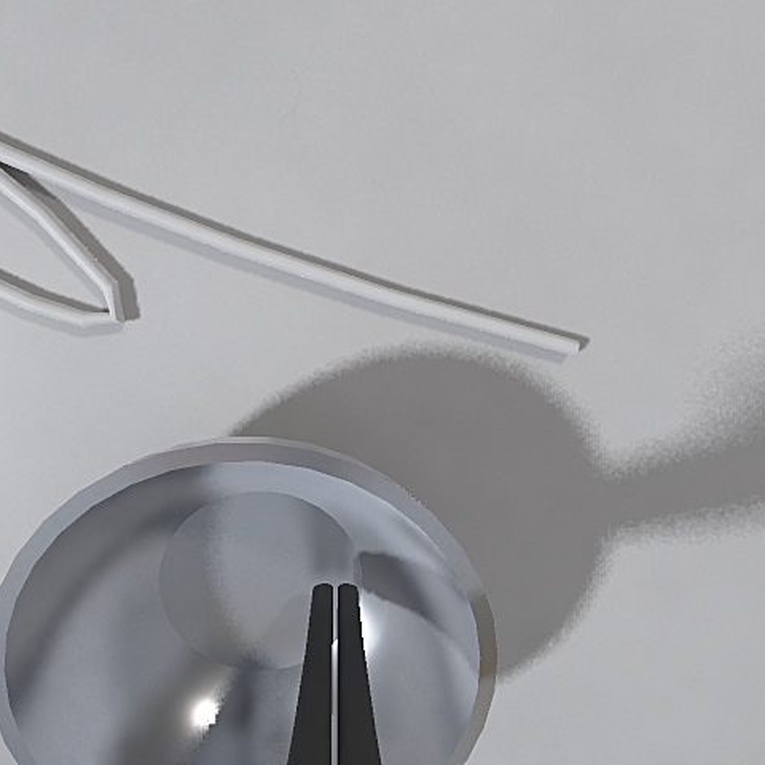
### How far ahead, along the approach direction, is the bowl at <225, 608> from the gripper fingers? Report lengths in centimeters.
0.7 cm

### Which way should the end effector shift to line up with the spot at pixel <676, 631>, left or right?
right

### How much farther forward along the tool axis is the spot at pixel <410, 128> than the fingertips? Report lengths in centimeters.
1.2 cm

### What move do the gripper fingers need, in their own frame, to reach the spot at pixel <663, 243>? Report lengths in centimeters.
6.5 cm right / 7.0 cm up / 1.4 cm forward

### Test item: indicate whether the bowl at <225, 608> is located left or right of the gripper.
left

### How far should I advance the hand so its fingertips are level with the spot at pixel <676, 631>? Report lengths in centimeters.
1.6 cm

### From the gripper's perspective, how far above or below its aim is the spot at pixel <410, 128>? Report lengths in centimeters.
9.1 cm up

